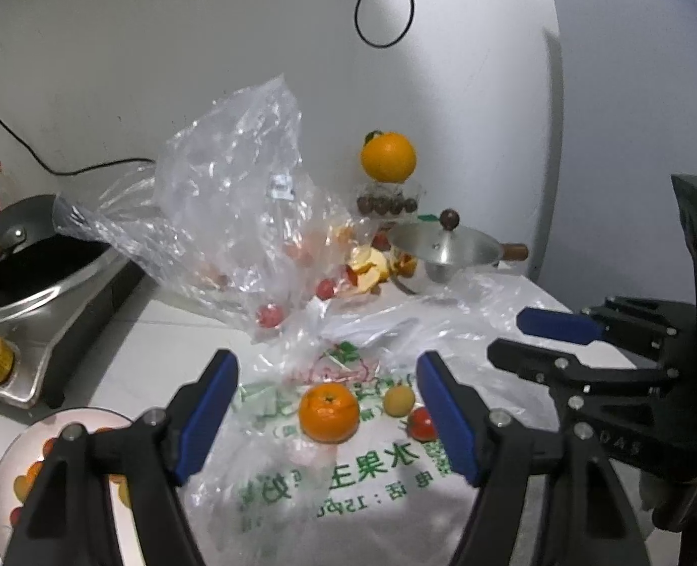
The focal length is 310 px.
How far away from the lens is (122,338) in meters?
0.294

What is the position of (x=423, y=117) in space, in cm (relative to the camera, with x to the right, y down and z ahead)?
(16.8, -35.3, 58.2)

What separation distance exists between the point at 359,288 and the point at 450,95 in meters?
0.508

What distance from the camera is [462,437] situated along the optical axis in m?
0.074

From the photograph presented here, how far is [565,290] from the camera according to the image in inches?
21.01

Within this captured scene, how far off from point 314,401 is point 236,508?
0.095 meters

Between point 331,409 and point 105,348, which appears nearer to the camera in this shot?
point 331,409

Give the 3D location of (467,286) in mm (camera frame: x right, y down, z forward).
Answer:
(108, 4, 264)

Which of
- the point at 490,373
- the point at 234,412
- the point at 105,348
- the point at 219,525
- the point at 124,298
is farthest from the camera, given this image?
the point at 124,298

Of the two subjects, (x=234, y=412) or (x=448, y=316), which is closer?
(x=234, y=412)

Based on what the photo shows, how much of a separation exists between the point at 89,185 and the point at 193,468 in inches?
26.20

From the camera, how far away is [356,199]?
0.538m

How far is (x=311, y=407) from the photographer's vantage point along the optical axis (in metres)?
0.202

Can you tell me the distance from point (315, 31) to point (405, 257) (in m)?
0.472

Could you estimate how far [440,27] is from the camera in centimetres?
49.0

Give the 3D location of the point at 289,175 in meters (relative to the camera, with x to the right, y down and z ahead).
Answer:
(-0.066, -0.123, 0.333)

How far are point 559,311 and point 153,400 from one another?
1.068 feet

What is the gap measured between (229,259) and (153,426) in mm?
262

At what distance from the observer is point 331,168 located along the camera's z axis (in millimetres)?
587

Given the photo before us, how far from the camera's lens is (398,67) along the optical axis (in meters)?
0.519

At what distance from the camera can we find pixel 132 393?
0.227m

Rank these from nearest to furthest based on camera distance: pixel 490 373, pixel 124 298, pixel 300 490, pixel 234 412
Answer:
pixel 300 490 → pixel 234 412 → pixel 490 373 → pixel 124 298
